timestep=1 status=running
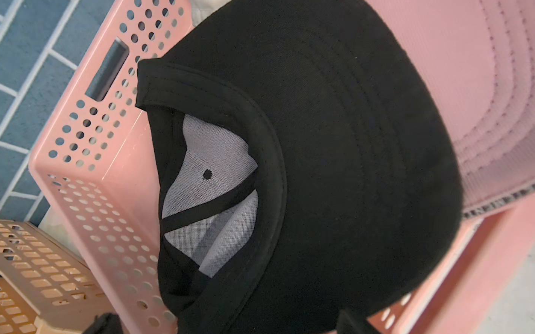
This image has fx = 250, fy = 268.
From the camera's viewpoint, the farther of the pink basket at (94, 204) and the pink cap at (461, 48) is the pink basket.
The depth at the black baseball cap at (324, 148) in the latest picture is 119 millimetres.
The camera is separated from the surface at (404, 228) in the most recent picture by 105 millimetres.
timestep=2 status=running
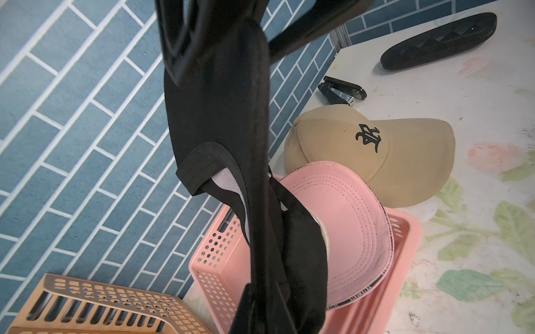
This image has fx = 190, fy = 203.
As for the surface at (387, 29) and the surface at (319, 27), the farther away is the surface at (387, 29).
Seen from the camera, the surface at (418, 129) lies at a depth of 319 millimetres.
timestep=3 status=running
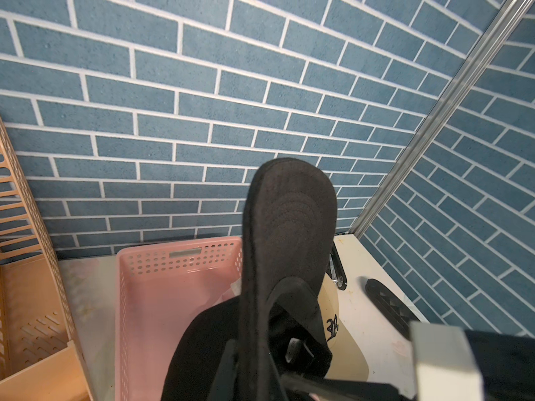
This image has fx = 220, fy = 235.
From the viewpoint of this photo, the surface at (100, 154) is 354 millimetres away.
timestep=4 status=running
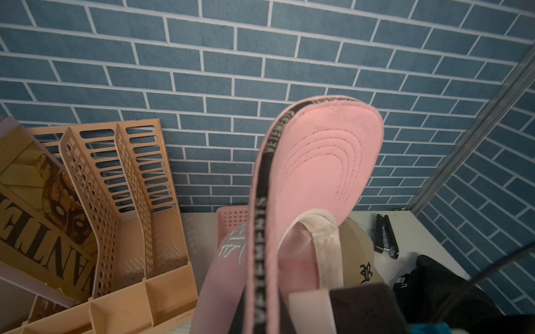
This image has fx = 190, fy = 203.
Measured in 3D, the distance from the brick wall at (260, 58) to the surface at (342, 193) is 341 millimetres.
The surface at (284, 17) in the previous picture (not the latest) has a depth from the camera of 360 millimetres.
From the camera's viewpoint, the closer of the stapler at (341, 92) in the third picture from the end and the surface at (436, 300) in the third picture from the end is the surface at (436, 300) in the third picture from the end.
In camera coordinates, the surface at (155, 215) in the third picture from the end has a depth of 417 millimetres.
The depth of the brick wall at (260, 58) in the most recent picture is 379 millimetres.
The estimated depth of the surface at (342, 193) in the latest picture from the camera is 145 millimetres.
